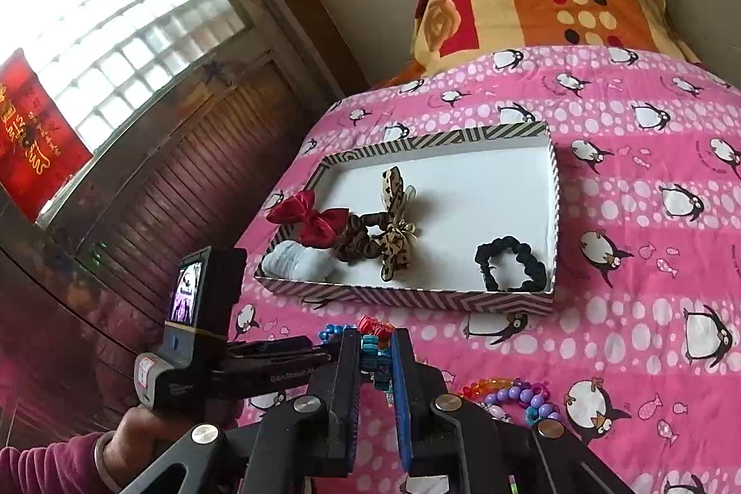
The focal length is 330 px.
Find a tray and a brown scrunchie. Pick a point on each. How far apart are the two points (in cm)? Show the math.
Tray: at (486, 182), depth ≈ 35.4 cm
Brown scrunchie: at (354, 245), depth ≈ 36.0 cm
Gap in the image plane ≈ 16.5 cm
Depth gap = 36.0 − 35.4 = 0.6 cm
Distance = √(gap in the image plane² + depth gap²) = √(16.5² + 0.6²) = 16.5 cm
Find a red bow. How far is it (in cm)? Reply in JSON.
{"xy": [318, 231], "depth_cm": 40.0}
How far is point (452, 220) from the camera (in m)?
0.342
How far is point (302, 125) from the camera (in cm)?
79.1
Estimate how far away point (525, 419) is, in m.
0.194
